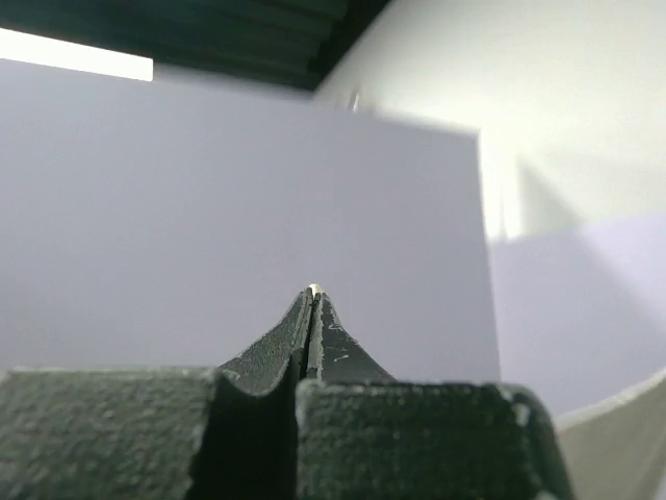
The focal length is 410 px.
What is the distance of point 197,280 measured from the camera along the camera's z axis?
81.9cm

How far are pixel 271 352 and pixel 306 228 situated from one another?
0.851 meters

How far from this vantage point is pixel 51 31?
2.020 metres

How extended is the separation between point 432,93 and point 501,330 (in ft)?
2.863

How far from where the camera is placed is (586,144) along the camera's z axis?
934mm

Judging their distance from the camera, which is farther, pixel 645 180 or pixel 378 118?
pixel 378 118

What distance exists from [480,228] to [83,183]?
0.971 m

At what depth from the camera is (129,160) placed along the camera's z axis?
80.3 cm

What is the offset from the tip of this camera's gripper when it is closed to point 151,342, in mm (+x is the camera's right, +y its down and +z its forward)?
(-334, 151, 616)

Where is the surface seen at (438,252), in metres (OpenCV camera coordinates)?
(0.283, 0.000, 1.078)

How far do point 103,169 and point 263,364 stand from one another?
840mm

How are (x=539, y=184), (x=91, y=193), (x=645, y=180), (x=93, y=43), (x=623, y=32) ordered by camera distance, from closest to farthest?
(x=91, y=193), (x=645, y=180), (x=623, y=32), (x=539, y=184), (x=93, y=43)

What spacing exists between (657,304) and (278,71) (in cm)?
229.2

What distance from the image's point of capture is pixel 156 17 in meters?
2.056

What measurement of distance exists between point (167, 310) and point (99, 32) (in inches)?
79.13

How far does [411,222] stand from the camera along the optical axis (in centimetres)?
105.7

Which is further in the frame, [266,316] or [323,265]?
[323,265]

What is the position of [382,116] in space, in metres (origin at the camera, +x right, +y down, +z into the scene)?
(0.135, -0.361, 1.077)

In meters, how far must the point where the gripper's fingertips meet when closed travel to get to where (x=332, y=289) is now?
0.791

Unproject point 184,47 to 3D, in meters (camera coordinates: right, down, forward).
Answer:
(-0.825, -1.152, 2.268)

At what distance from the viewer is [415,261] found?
1044 millimetres

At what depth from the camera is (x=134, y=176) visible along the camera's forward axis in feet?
2.633

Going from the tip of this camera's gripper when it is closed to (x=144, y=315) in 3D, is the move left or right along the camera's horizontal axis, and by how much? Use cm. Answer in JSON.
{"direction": "left", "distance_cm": 35.0}

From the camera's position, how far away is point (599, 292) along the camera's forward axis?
878mm

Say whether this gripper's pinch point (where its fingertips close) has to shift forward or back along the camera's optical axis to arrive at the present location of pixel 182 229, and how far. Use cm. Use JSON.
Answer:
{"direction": "forward", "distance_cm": 67.5}

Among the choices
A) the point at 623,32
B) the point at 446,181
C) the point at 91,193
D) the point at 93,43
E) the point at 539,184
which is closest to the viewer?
the point at 91,193

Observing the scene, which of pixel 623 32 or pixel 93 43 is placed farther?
pixel 93 43
